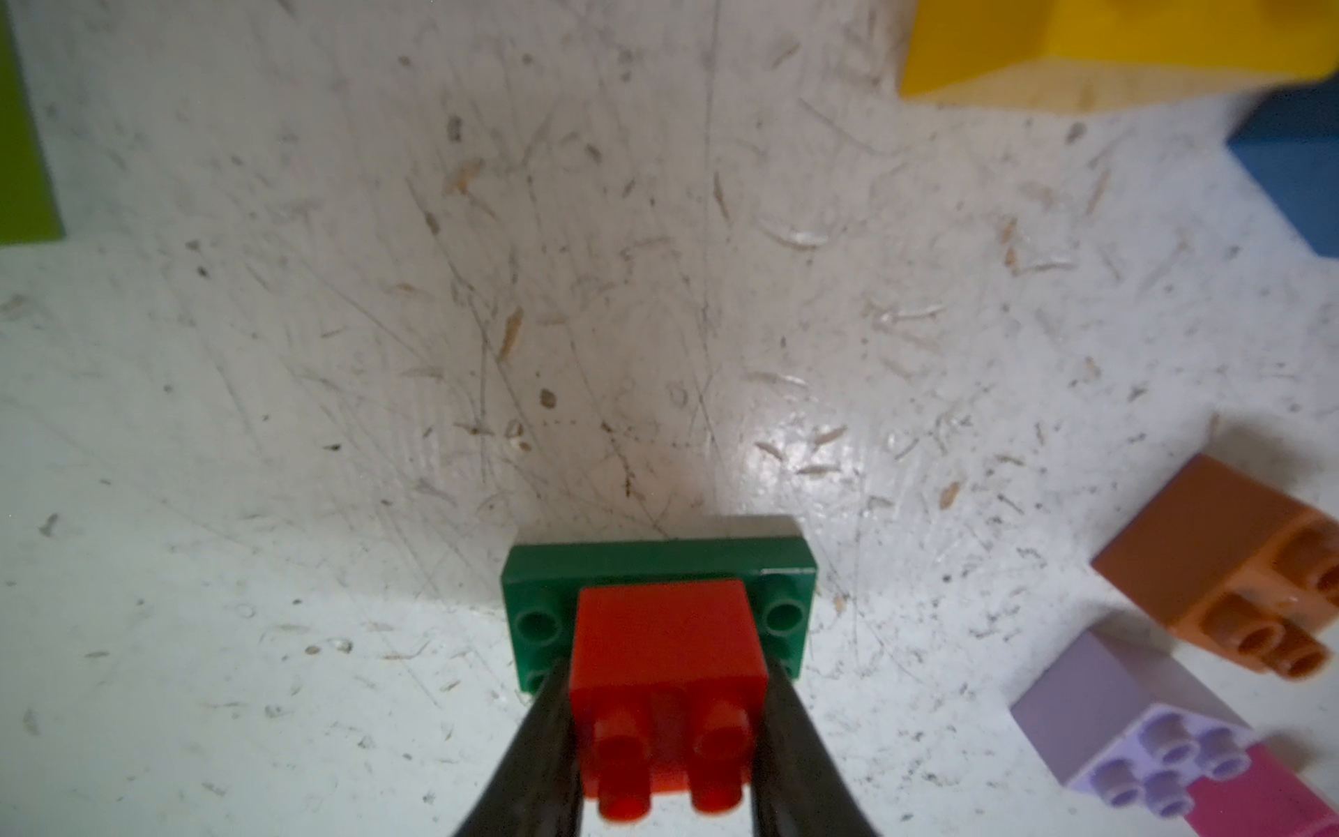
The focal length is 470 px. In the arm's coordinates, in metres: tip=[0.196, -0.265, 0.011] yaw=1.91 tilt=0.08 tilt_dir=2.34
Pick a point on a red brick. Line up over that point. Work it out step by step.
Red brick: at (662, 638)
Where the gripper would land: (667, 683)
Gap right in the picture ≈ -0.001 m
Gap up in the picture ≈ 0.022 m
Picture right, in the arm's axes = (cos(yaw), sin(yaw)) = (cos(1.91), sin(1.91)) = (-0.333, 0.943)
Picture up, in the arm's axes = (-sin(yaw), cos(yaw)) = (-0.943, -0.333)
Move = gap right * picture right + gap up * picture up = -0.001 * (-0.333, 0.943) + 0.022 * (-0.943, -0.333) = (-0.020, -0.008) m
Goal = tip + move = (0.196, -0.265) + (-0.020, -0.008) = (0.176, -0.273) m
Distance to move = sqrt((-0.020)^2 + (-0.008)^2) = 0.022 m
Lined up before the move (within 0.02 m)? 0.022 >= 0.02, so no
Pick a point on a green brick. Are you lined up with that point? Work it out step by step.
Green brick: at (652, 561)
Where the gripper would land: (667, 683)
Gap right in the picture ≈ -0.002 m
Gap up in the picture ≈ 0.022 m
Picture right, in the arm's axes = (cos(yaw), sin(yaw)) = (cos(1.91), sin(1.91)) = (-0.333, 0.943)
Picture up, in the arm's axes = (-sin(yaw), cos(yaw)) = (-0.943, -0.333)
Move = gap right * picture right + gap up * picture up = -0.002 * (-0.333, 0.943) + 0.022 * (-0.943, -0.333) = (-0.020, -0.009) m
Goal = tip + move = (0.196, -0.265) + (-0.020, -0.009) = (0.176, -0.274) m
Distance to move = sqrt((-0.020)^2 + (-0.009)^2) = 0.022 m
Lined up (within 0.02 m)? 0.022 >= 0.02, so no
